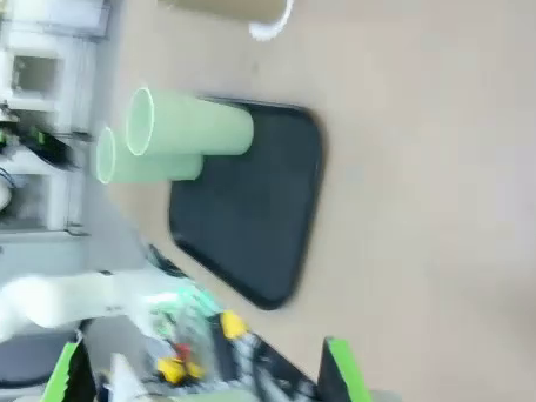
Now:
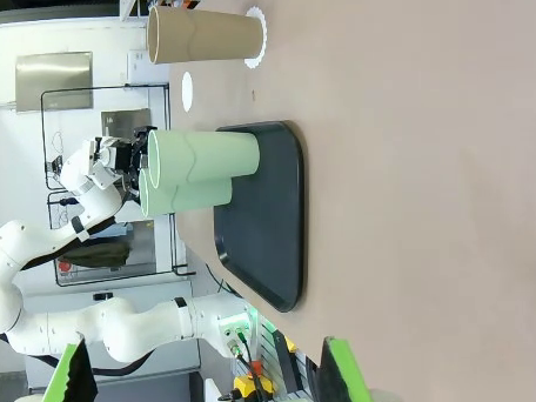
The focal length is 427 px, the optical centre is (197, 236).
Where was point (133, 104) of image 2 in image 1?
[49, 51]
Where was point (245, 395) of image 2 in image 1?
[173, 380]
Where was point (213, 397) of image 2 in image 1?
[126, 376]
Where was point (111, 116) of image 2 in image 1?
[24, 62]
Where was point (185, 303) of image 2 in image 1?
[107, 277]
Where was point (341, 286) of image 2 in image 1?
[352, 295]
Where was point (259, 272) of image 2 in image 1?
[229, 260]
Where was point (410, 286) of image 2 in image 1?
[446, 310]
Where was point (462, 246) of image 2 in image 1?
[517, 282]
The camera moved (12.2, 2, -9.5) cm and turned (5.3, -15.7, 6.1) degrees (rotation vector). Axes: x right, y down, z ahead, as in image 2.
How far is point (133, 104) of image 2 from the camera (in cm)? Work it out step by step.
Same point in image 1: (49, 51)
Lens distortion: too large to triangulate
Depth by eye ~ 419.2 cm
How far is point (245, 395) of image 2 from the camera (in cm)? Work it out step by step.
Same point in image 1: (173, 380)
Lens distortion: too large to triangulate
Depth by eye ~ 101.2 cm
